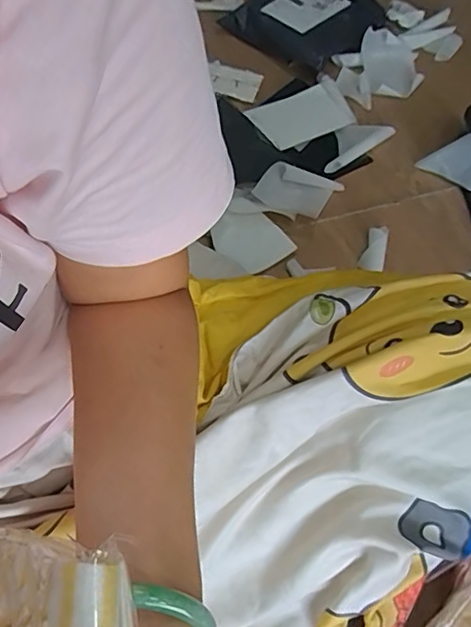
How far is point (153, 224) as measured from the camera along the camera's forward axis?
22.8cm

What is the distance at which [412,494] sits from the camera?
39.9cm

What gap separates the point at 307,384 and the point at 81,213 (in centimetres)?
23.0

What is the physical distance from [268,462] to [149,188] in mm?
250

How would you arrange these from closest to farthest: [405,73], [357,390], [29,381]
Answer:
[29,381] → [357,390] → [405,73]

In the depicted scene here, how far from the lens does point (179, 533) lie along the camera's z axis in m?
0.235

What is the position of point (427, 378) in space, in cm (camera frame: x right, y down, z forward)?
(14.1, 5.0, 39.6)

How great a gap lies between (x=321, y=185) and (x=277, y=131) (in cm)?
12.7

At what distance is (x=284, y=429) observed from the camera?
1.253ft

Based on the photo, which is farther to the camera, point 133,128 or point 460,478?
point 460,478

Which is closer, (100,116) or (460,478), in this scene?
(100,116)

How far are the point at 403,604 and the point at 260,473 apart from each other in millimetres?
217

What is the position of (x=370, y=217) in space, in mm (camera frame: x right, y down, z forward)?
(194, -140, 781)

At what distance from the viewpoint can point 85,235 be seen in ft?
0.733

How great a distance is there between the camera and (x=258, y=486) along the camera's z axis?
1.327 ft

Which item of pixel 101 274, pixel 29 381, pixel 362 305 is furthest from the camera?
pixel 362 305

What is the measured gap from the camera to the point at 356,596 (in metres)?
0.414

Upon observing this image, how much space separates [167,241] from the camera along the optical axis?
0.242m

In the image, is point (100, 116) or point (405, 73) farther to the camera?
point (405, 73)

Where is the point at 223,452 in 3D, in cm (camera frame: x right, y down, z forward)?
(-1.1, 10.6, 38.0)

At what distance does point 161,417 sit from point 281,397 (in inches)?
5.40

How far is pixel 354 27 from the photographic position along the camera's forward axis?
38.21 inches

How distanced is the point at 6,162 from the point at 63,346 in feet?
0.647
